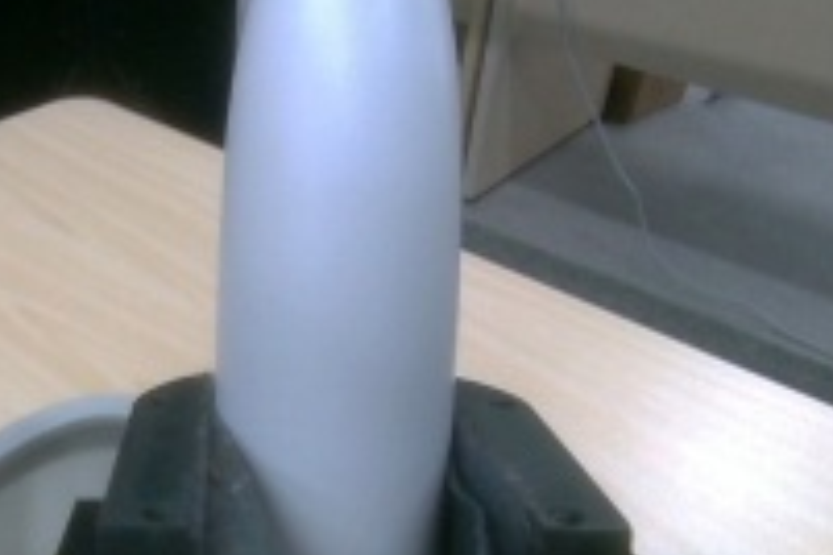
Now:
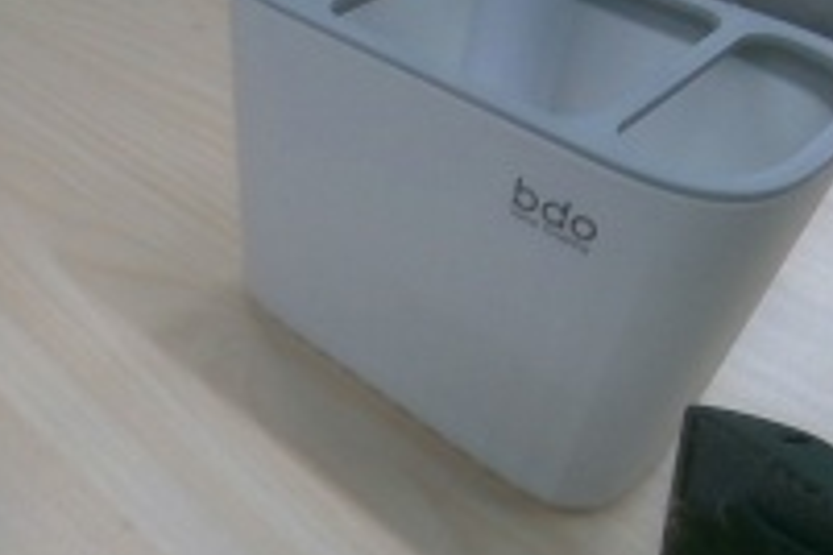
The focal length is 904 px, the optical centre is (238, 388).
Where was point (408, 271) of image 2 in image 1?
out of view
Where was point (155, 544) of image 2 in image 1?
out of view
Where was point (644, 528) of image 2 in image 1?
out of view
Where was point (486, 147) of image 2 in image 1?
out of view
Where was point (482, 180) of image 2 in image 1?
out of view
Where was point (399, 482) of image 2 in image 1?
out of view
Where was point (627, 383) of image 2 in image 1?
out of view
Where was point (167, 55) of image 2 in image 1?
out of view
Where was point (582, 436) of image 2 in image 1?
out of view
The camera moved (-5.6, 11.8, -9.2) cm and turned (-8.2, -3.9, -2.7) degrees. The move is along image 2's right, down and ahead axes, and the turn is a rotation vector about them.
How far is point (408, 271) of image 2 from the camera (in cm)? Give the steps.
Match in image 1: out of view, so can't triangulate
Depth ≈ 23.7 cm
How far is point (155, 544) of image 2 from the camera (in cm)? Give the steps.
Match in image 1: out of view, so can't triangulate
Depth ≈ 25.0 cm
